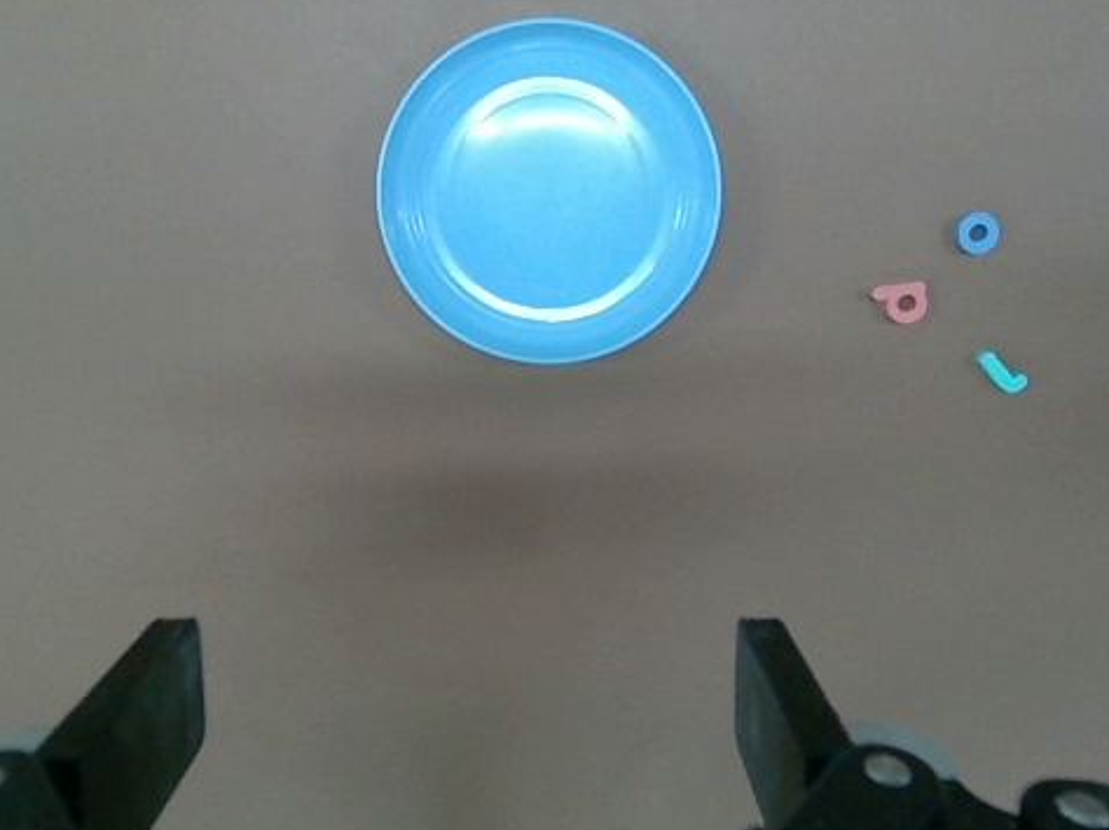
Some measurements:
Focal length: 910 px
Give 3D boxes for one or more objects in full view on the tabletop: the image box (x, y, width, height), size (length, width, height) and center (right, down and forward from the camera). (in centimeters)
- blue plate: [377, 19, 344, 346], [19.3, 19.2, 1.9], [-0.3, -12.9, 52.1] cm

